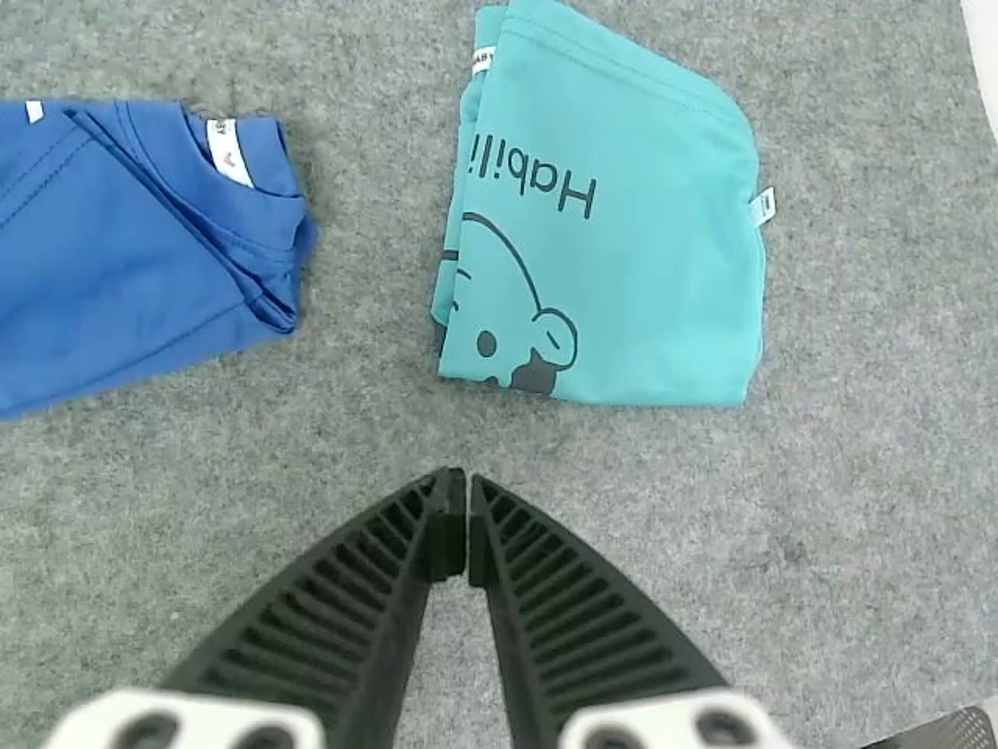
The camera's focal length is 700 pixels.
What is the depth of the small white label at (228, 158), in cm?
27.1
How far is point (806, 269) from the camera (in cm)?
37.6
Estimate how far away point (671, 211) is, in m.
0.332
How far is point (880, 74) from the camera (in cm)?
40.6
